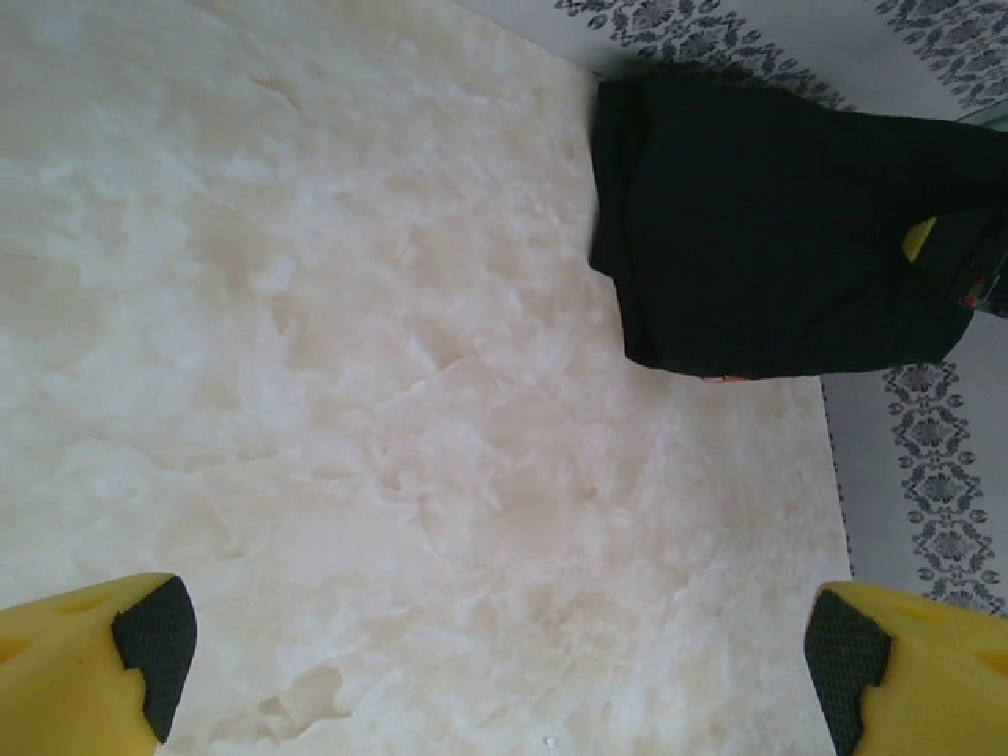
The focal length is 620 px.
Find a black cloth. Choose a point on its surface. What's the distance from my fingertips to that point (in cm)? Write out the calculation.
Where the fingertips would meet: at (498, 609), depth ≈ 9.4 cm
Black cloth: at (758, 208), depth ≈ 47.6 cm
Ahead = object depth − fingertip depth = 47.6 − 9.4 = 38.2 cm
Right of the fingertips ≈ 20.4 cm
Down from the fingertips ≈ -16.9 cm
Distance = √(ahead² + right² + down²) = √(38.2² + 20.4² + (-16.9)²) = 46.5 cm
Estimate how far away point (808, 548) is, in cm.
59.8
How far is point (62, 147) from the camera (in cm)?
26.2
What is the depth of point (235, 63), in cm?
31.7
